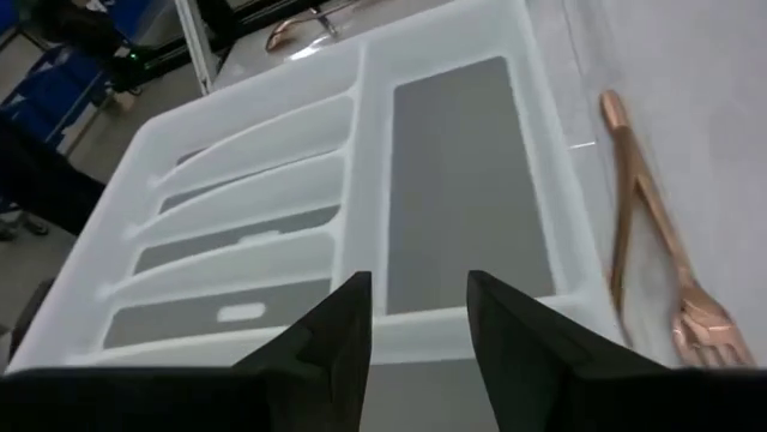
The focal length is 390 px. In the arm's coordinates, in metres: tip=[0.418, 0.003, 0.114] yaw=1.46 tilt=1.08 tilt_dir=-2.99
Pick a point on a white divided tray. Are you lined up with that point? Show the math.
White divided tray: pixel (374, 161)
Spot straight below the gripper: (504, 382)
Gap right in the image: about -0.060 m
Gap up in the image: about 0.151 m
Image right, in the arm's axes = (cos(yaw), sin(yaw)) = (cos(1.46), sin(1.46)) = (0.111, 0.994)
Image up, in the arm's axes = (-sin(yaw), cos(yaw)) = (-0.994, 0.111)
Move = gap right * image right + gap up * image up = -0.060 * (0.111, 0.994) + 0.151 * (-0.994, 0.111) = (-0.157, -0.043) m
Target = tip + move = (0.418, 0.003) + (-0.157, -0.043) = (0.261, -0.040) m
Distance to move = sqrt((-0.157)^2 + (-0.043)^2) = 0.163 m
Lined up (within 0.02 m)? 0.163 >= 0.02, so no
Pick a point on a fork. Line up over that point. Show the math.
Fork: pixel (710, 342)
Spot straight below the gripper: (504, 382)
Gap right in the image: about 0.088 m
Gap up in the image: about 0.007 m
Image right, in the arm's axes = (cos(yaw), sin(yaw)) = (cos(1.46), sin(1.46)) = (0.111, 0.994)
Image up, in the arm's axes = (-sin(yaw), cos(yaw)) = (-0.994, 0.111)
Move = gap right * image right + gap up * image up = 0.088 * (0.111, 0.994) + 0.007 * (-0.994, 0.111) = (0.003, 0.088) m
Target = tip + move = (0.418, 0.003) + (0.003, 0.088) = (0.421, 0.091) m
Distance to move = sqrt(0.003^2 + 0.088^2) = 0.088 m
Already lined up (within 0.02 m)? 0.088 >= 0.02, so no
